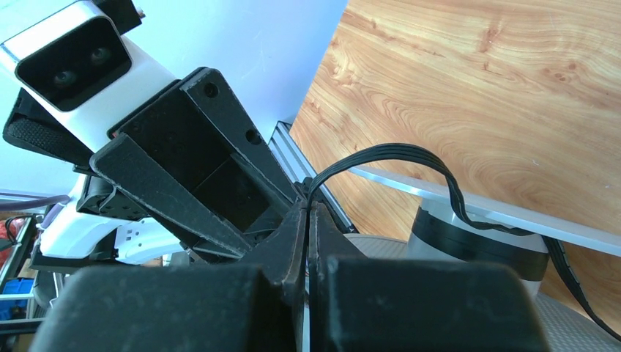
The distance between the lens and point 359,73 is 51.4 cm.
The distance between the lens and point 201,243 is 18.5 cm.
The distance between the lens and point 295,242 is 9.5 cm.
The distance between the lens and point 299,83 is 69.6 cm.
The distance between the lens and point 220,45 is 59.5 cm.
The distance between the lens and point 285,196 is 16.4 cm.
